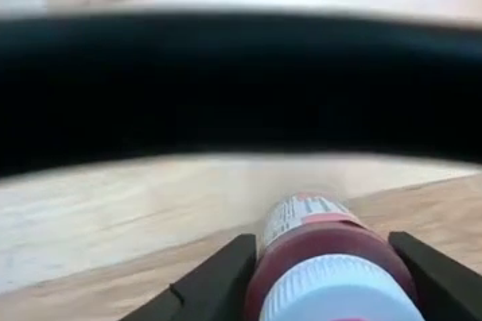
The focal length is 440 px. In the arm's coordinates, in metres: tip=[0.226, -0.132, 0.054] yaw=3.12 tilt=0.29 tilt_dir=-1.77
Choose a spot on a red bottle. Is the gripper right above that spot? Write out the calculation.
Red bottle: pixel (323, 286)
Going straight down, the gripper lands at: (327, 255)
Gap right in the picture ≈ -0.006 m
Gap up in the picture ≈ 0.005 m (as if seen from straight overhead; perspective puts the point's pixel below the landing spot)
Picture right, in the arm's axes = (cos(yaw), sin(yaw)) = (cos(3.12), sin(3.12)) = (-1.000, 0.022)
Picture up, in the arm's axes = (-sin(yaw), cos(yaw)) = (-0.022, -1.000)
Move = gap right × picture right + gap up × picture up = -0.006 × (-1.000, 0.022) + 0.005 × (-0.022, -1.000) = (0.006, -0.005) m
Goal = tip + move = (0.226, -0.132) + (0.006, -0.005) = (0.232, -0.137) m
Length of the move = √(0.006² + (-0.005)²) = 0.008 m
Lined up (within 0.02 m)? 0.008 < 0.02, so yes
